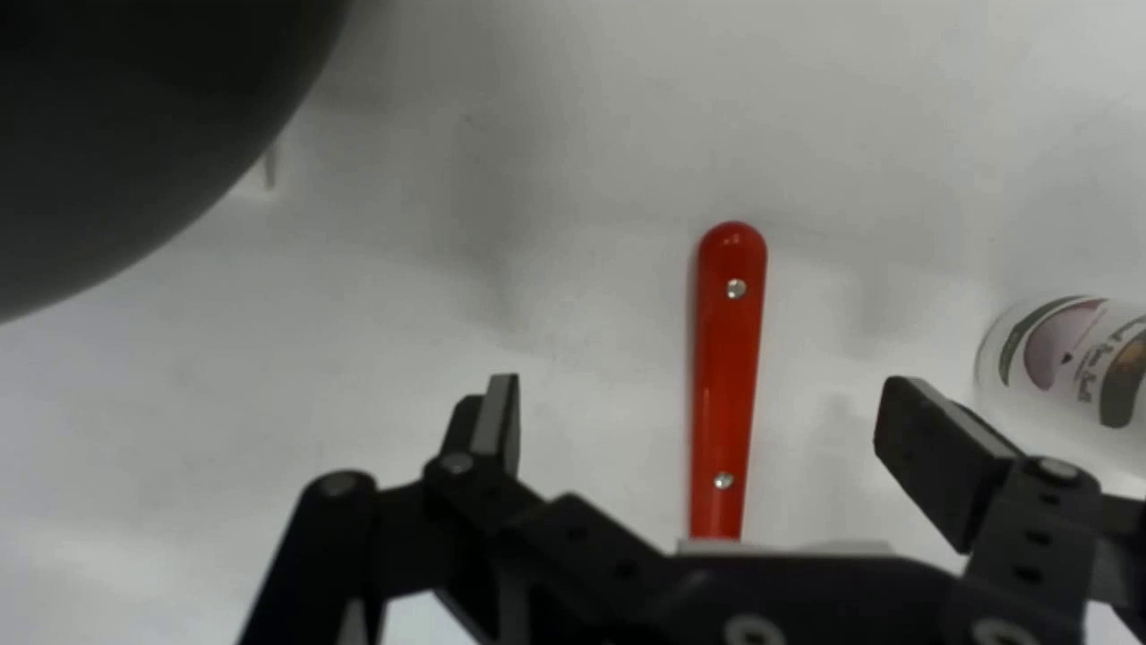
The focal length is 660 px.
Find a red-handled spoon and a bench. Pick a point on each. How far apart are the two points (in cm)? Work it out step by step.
Red-handled spoon: at (726, 381), depth ≈ 17.4 cm
Bench: at (268, 376), depth ≈ 18.6 cm
Offset in the image plane ≈ 12.7 cm
Depth offset = 18.6 - 17.4 = 1.2 cm
Total distance = sqrt(offset in the image plane^2 + depth offset^2) = sqrt(12.7^2 + 1.2^2) = 12.8 cm
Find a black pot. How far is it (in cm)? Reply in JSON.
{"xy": [124, 133], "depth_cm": 10.1}
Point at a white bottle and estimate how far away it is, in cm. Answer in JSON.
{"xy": [1065, 385], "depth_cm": 14.6}
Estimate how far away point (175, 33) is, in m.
0.099
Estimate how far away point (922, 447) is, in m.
0.142
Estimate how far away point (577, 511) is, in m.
0.094
